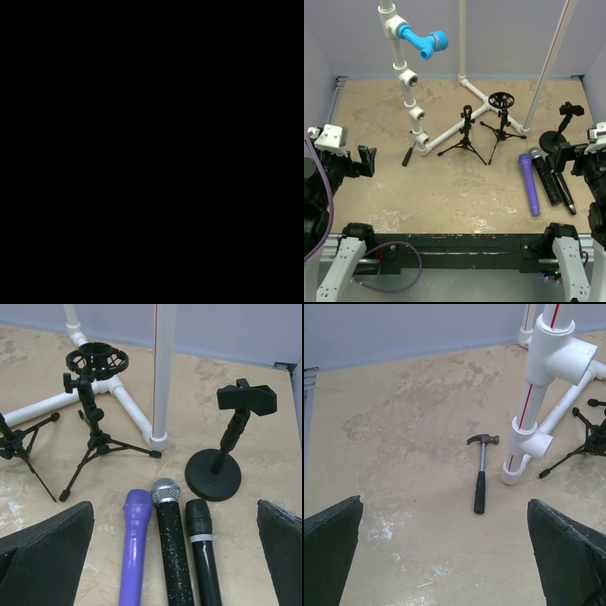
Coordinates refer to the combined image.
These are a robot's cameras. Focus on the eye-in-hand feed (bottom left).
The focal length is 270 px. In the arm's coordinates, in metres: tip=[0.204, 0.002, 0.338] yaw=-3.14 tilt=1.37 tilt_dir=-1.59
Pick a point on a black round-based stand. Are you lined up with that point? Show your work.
Black round-based stand: pixel (213, 474)
Where the gripper would land, going straight down: (157, 585)
Error right in the picture ~ 0.097 m
Error up in the picture ~ 0.194 m
Picture right, in the arm's axes = (cos(yaw), sin(yaw)) = (cos(-3.14), sin(-3.14)) = (-1.000, -0.002)
Picture up, in the arm's axes = (-sin(yaw), cos(yaw)) = (0.002, -1.000)
Move = error right * picture right + error up * picture up = 0.097 * (-1.000, -0.002) + 0.194 * (0.002, -1.000) = (-0.097, -0.194) m
Target = tip + move = (0.204, 0.002) + (-0.097, -0.194) = (0.107, -0.192) m
Length of the move = sqrt((-0.097)**2 + (-0.194)**2) = 0.217 m
Lined up (within 0.02 m)? 0.217 >= 0.02, so no
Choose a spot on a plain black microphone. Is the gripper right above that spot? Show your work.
Plain black microphone: pixel (204, 549)
Where the gripper would land, going straight down: (157, 585)
Error right in the picture ~ 0.069 m
Error up in the picture ~ 0.049 m
Picture right, in the arm's axes = (cos(yaw), sin(yaw)) = (cos(-3.14), sin(-3.14)) = (-1.000, -0.002)
Picture up, in the arm's axes = (-sin(yaw), cos(yaw)) = (0.002, -1.000)
Move = error right * picture right + error up * picture up = 0.069 * (-1.000, -0.002) + 0.049 * (0.002, -1.000) = (-0.069, -0.049) m
Target = tip + move = (0.204, 0.002) + (-0.069, -0.049) = (0.135, -0.047) m
Length of the move = sqrt((-0.069)**2 + (-0.049)**2) = 0.085 m
Lined up (within 0.02 m)? 0.085 >= 0.02, so no
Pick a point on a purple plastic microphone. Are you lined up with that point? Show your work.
Purple plastic microphone: pixel (133, 549)
Where the gripper would land, going straight down: (157, 585)
Error right in the picture ~ -0.041 m
Error up in the picture ~ 0.046 m
Picture right, in the arm's axes = (cos(yaw), sin(yaw)) = (cos(-3.14), sin(-3.14)) = (-1.000, -0.002)
Picture up, in the arm's axes = (-sin(yaw), cos(yaw)) = (0.002, -1.000)
Move = error right * picture right + error up * picture up = -0.041 * (-1.000, -0.002) + 0.046 * (0.002, -1.000) = (0.041, -0.046) m
Target = tip + move = (0.204, 0.002) + (0.041, -0.046) = (0.245, -0.044) m
Length of the move = sqrt(0.041**2 + (-0.046)**2) = 0.062 m
Lined up (within 0.02 m)? 0.062 >= 0.02, so no
